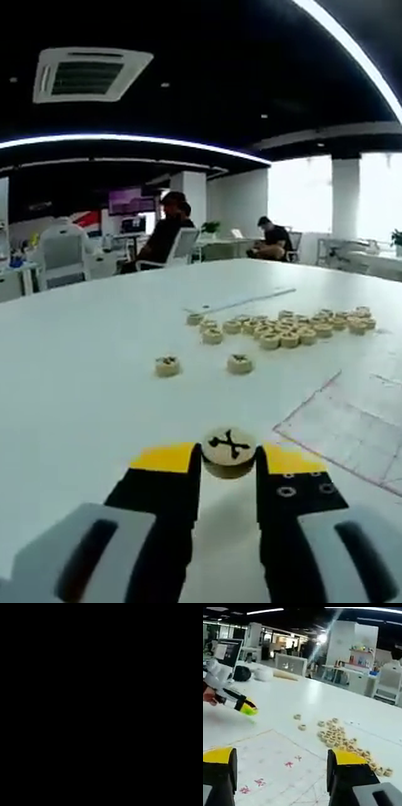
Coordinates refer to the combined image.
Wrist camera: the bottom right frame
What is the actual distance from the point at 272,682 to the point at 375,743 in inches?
30.58

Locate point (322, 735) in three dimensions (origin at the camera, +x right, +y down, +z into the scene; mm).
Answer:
(64, 92, 471)

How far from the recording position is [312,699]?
0.83 metres

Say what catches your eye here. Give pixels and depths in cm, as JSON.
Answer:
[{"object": "chessboard sheet", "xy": [278, 776], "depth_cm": 29.6}, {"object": "monitor", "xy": [226, 653], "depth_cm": 81.2}]

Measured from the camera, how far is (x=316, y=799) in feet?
0.84

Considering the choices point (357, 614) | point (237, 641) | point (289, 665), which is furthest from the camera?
point (357, 614)

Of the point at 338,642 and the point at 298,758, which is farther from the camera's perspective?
the point at 338,642

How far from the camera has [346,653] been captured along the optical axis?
4.79 metres

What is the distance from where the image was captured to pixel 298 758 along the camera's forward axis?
366 millimetres

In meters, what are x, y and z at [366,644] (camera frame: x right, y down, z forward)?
(1.844, -1.626, 3.707)

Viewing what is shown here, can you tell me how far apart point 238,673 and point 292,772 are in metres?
0.75

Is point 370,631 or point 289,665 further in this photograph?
point 370,631

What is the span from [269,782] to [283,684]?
803 millimetres

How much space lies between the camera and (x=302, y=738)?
1.486ft

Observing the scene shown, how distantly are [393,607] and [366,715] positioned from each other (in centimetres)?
369.0

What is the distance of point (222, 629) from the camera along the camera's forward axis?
4623 millimetres

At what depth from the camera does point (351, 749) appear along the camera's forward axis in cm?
41.9

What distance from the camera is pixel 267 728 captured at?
1.540ft
